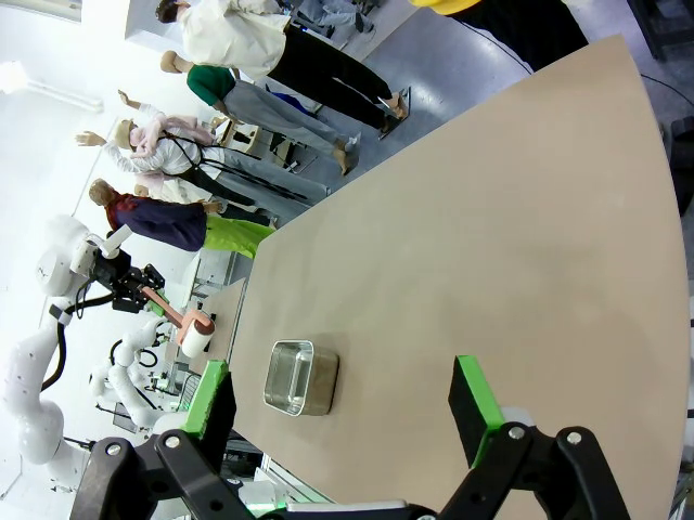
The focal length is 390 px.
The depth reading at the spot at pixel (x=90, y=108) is 3111 mm.
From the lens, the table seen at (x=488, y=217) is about 457 mm away.
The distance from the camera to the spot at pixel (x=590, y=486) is 71 mm.
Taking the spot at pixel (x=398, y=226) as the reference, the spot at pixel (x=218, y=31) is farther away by 991 mm.
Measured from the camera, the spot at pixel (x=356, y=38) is 3489 mm away.
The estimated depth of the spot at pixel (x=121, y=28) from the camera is 2629 mm.
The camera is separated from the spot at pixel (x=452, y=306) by 464 mm.
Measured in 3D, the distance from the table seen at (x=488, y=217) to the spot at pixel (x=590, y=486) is 419 mm.
